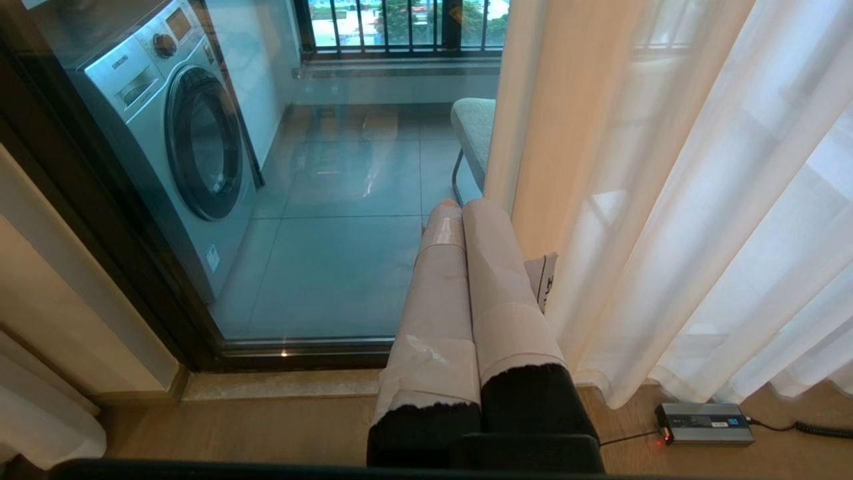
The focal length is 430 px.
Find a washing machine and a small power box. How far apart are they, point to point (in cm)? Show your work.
Washing machine: pixel (149, 84), depth ≈ 71.1 cm
Small power box: pixel (697, 424), depth ≈ 118.3 cm
Difference in the image plane ≈ 142.6 cm
Depth difference = 118.3 - 71.1 = 47.2 cm
Distance = √(difference in the image plane² + depth difference²) = √(142.6² + 47.2²) = 150.2 cm
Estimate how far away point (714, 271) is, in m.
0.802
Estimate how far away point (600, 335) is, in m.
1.091
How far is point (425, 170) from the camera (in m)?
0.839
